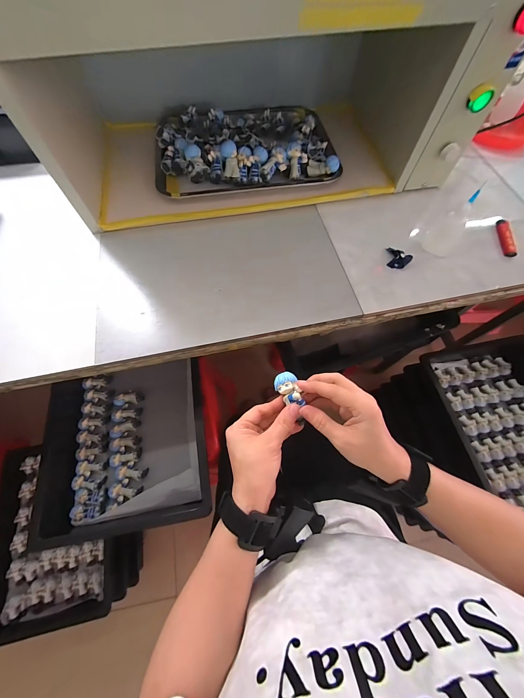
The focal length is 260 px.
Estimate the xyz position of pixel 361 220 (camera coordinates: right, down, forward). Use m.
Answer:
(0.183, -0.238, 0.479)

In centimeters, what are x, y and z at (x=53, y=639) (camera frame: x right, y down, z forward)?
(-88.7, 123.6, 110.3)

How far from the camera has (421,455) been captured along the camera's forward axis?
281 mm

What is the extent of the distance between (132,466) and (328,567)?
45.0 cm

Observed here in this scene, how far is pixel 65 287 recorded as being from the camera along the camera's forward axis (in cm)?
42.5

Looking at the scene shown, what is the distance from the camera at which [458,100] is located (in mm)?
389

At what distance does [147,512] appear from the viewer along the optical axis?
51.3 centimetres

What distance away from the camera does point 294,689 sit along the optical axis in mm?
169

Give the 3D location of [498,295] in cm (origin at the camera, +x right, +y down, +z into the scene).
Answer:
(39.0, -8.8, 42.7)

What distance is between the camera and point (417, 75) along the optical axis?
408 mm

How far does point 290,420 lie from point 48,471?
1.664 feet

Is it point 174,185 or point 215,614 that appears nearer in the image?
point 215,614

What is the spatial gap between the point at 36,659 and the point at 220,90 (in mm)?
2086

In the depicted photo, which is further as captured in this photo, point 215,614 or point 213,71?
point 213,71

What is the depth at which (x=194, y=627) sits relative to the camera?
0.752 ft

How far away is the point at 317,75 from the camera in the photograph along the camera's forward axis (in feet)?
1.746

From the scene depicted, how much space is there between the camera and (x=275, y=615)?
218mm

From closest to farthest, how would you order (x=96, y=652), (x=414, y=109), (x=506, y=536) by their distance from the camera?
1. (x=506, y=536)
2. (x=414, y=109)
3. (x=96, y=652)

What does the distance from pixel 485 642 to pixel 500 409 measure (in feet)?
2.268

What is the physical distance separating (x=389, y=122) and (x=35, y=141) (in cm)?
56.2

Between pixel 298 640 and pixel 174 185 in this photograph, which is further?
pixel 174 185

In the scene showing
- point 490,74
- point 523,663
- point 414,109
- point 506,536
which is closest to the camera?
point 523,663

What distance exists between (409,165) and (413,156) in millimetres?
16
